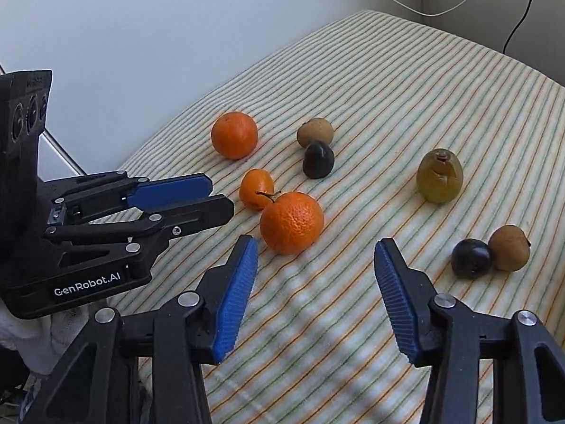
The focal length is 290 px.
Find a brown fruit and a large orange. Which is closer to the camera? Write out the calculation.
Brown fruit: at (312, 130), depth ≈ 21.6 cm
Large orange: at (291, 222), depth ≈ 16.1 cm
Comparison: 16.1 < 21.6
Closer to the camera: large orange
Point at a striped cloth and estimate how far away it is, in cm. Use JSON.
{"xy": [315, 398], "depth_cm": 11.7}
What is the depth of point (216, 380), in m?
0.13
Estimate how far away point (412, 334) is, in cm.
7.0
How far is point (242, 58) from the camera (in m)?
0.33
